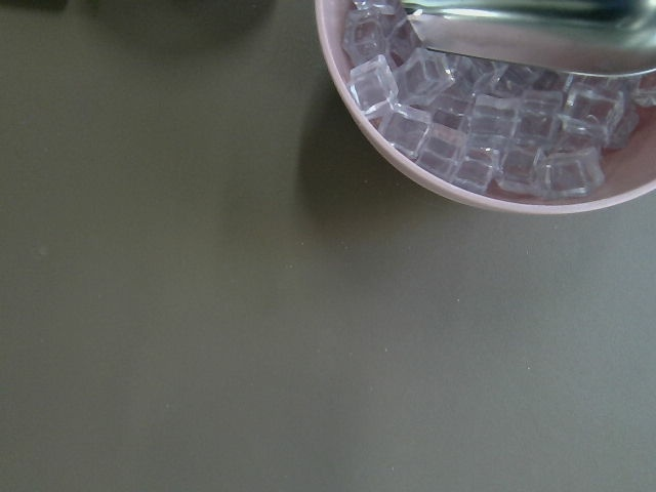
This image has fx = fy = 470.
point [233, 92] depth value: 31.1 centimeters
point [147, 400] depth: 29.3 centimeters
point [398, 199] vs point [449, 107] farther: point [398, 199]
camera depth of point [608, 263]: 29.2 centimeters
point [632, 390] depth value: 28.4 centimeters
